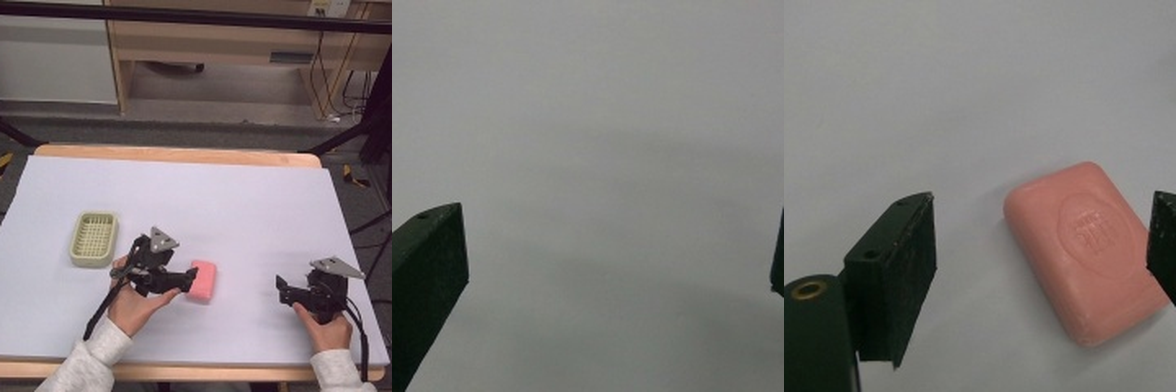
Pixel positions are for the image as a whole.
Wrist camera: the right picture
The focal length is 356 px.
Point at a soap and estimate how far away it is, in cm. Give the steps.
Location: (1086, 249)
Edges: (1048, 176), (1131, 326)
Span in pixels = √((1131 - 1048)² + (326 - 176)²) = 171 px
Physical span ≈ 7.6 cm
Depth = focal length · physical span / span in pixels = 356 · 7.6 / 171 = 15.8 cm
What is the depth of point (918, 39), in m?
0.26
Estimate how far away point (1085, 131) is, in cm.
22.4
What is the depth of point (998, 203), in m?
0.19
